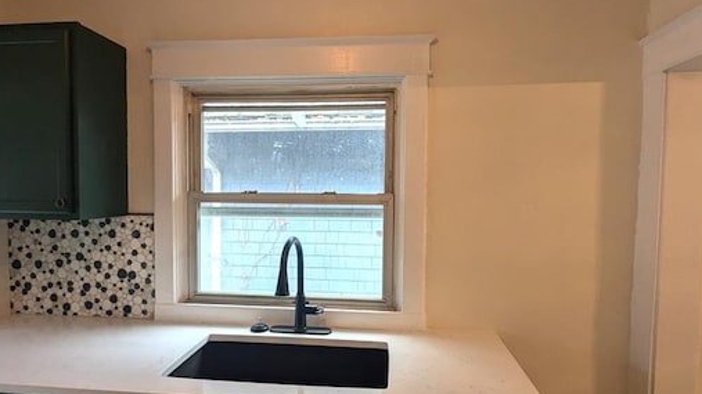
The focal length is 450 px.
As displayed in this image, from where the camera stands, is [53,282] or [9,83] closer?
[9,83]

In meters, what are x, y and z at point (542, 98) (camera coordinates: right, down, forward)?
(0.74, -0.38, 1.78)

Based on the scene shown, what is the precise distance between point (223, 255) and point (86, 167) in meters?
0.66

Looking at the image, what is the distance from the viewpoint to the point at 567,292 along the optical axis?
1.79 m

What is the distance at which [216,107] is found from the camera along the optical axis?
6.53 feet

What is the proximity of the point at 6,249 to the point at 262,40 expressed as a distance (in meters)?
1.45

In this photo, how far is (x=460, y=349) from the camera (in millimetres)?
1623

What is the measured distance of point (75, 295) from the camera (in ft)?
6.34

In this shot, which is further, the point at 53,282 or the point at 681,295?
the point at 53,282

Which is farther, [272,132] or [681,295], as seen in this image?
[272,132]

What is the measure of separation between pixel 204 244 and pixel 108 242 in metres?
0.40

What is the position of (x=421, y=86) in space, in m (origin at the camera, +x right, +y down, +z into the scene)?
(0.28, -0.44, 1.79)

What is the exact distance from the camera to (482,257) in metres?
1.82

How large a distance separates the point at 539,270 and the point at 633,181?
490 mm

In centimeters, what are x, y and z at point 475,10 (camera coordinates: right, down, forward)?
(49, -74, 180)

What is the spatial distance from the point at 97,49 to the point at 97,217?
65 cm

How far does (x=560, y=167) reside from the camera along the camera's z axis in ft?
5.85

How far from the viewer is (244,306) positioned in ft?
6.29

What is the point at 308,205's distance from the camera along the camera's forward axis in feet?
6.41

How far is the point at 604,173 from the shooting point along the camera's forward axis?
1.77m

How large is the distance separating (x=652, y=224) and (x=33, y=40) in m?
2.32
